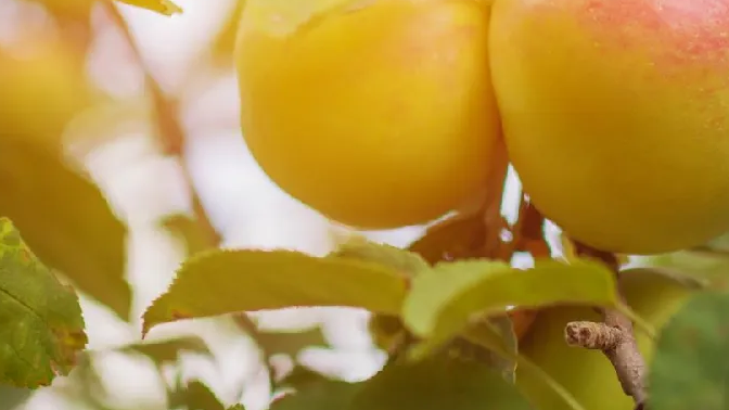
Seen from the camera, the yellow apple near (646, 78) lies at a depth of 33.2cm.
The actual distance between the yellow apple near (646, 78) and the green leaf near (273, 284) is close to 9.6cm.
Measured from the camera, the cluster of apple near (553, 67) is 33.8cm away.
